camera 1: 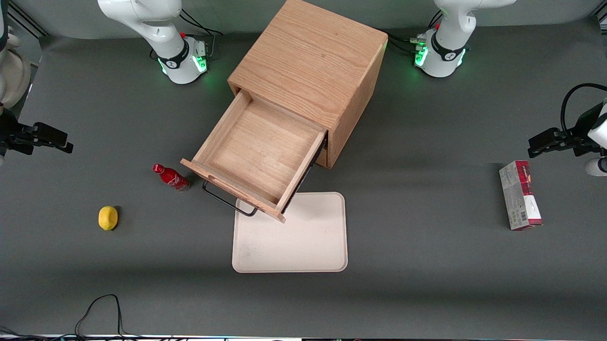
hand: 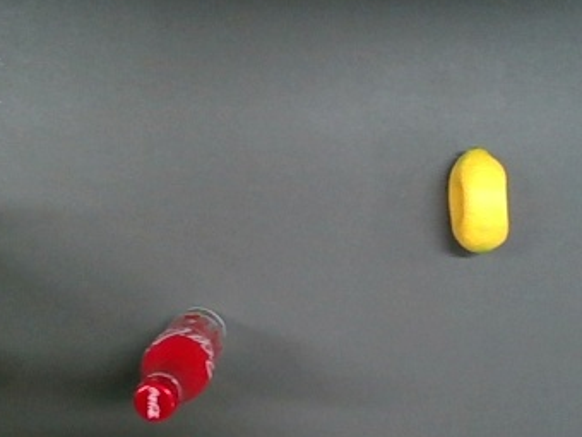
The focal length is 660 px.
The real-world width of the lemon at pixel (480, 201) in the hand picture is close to 54 millimeters.
